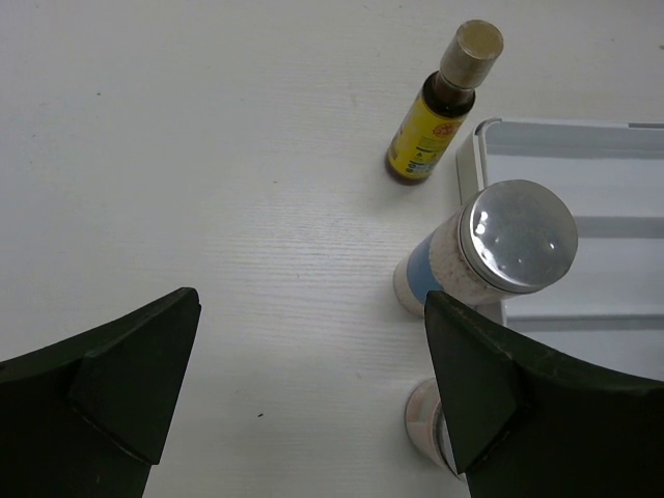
(1) hand lined up w/ the slim yellow bottle located at [443, 103] to within 2 inches? Write 1 for yes and 0 for no.
Solution: 0
(2) If the jaws kept going straight ahead, would they pass within 2 inches of the blue-labelled silver-topped cylinder located at [508, 244]? Write 1 for yes and 0 for no.
Solution: 0
(3) Determine the left-right offset of the white tray located at [600, 315] from the fingertips. In inches, please. Reply in plain English.
Solution: Looks like 9.3 inches right.
(4) What is the remaining forward travel for the fingers to reach the white tray located at [600, 315]? In inches, please. Reply in plain English.
Solution: 3.7 inches from the fingertips.
(5) How far forward is the blue-labelled silver-topped cylinder located at [508, 244], measured from the fingertips along where the gripper points? In inches, please. Reply in plain English.
Solution: It's 1.8 inches.
